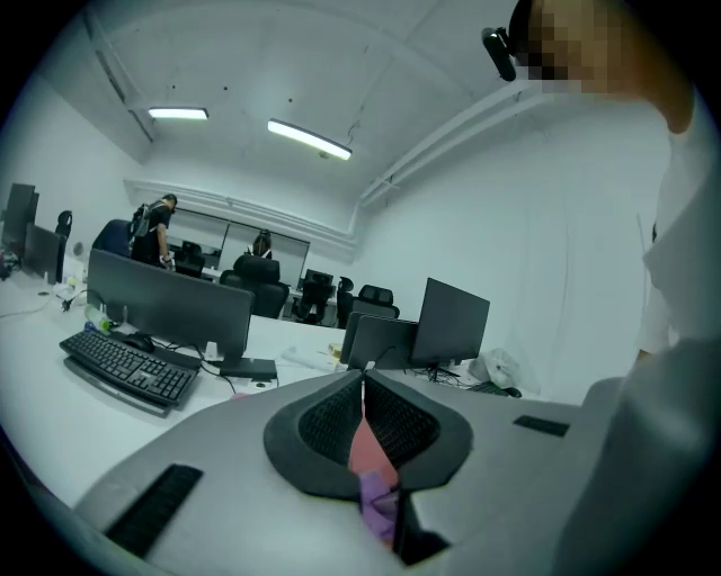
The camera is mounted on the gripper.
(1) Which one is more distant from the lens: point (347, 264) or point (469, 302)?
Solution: point (347, 264)
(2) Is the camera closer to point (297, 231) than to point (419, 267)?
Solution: no
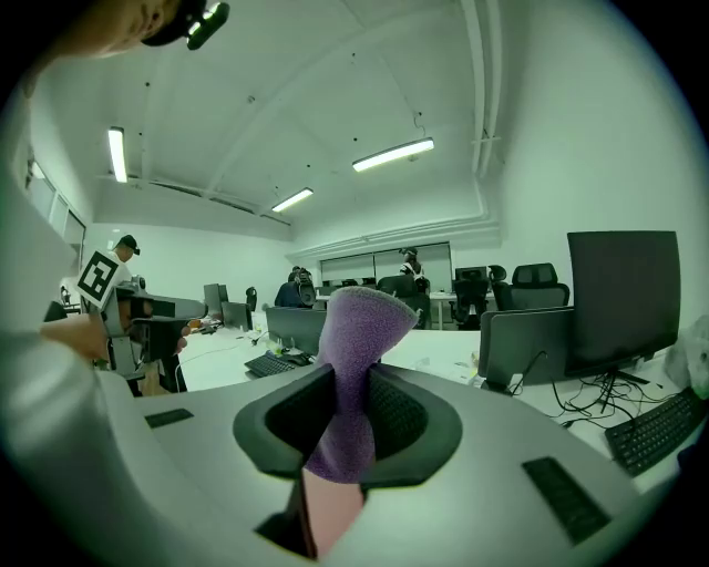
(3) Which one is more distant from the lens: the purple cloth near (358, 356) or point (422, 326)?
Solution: point (422, 326)
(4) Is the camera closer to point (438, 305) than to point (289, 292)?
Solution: no
